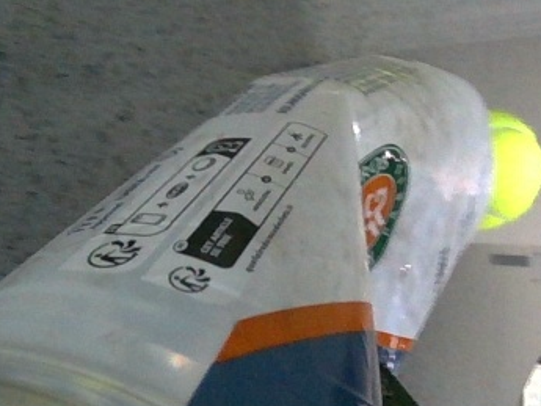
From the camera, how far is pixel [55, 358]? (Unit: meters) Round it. 0.07 meters
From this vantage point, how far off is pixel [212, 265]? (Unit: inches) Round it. 3 inches
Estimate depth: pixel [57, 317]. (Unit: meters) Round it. 0.07 meters
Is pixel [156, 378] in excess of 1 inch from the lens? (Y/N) Y
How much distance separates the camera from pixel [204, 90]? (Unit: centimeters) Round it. 19 centimeters
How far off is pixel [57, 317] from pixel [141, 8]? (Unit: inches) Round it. 5 inches
